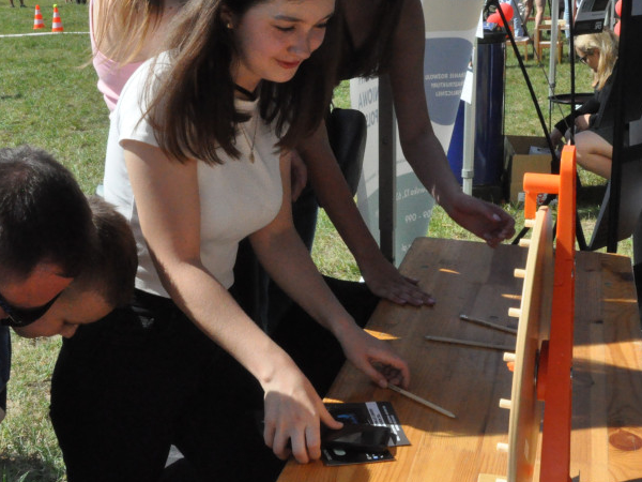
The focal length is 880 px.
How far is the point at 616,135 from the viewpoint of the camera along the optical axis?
2203 millimetres

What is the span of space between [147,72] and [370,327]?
2.18ft

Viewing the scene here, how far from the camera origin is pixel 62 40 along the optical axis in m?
15.2

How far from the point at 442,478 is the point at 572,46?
137 cm

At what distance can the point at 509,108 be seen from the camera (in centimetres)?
851

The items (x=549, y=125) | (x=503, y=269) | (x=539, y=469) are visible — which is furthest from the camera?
(x=549, y=125)

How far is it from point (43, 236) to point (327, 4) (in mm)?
595

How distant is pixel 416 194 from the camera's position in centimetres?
367

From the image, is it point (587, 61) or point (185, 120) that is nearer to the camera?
point (185, 120)

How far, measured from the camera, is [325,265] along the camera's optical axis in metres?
4.44

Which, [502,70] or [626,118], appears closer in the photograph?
[626,118]

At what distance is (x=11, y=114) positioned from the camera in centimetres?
839

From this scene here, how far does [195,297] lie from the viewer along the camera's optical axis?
1.46m

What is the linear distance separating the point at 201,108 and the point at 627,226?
4.78ft

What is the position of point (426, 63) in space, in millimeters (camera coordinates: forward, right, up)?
(3488, 420, 707)

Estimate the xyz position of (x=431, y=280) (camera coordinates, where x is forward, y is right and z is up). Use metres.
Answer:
(1.99, 0.25, -0.09)

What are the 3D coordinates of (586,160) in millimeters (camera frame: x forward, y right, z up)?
(4454, 1346, 410)

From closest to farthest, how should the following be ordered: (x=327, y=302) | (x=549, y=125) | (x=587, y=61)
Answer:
1. (x=327, y=302)
2. (x=587, y=61)
3. (x=549, y=125)

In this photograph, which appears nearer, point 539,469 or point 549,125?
point 539,469

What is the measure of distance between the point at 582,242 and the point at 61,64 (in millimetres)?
10650

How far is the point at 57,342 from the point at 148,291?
2.03 m

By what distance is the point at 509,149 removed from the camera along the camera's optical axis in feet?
18.6

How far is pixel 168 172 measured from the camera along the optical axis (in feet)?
4.69
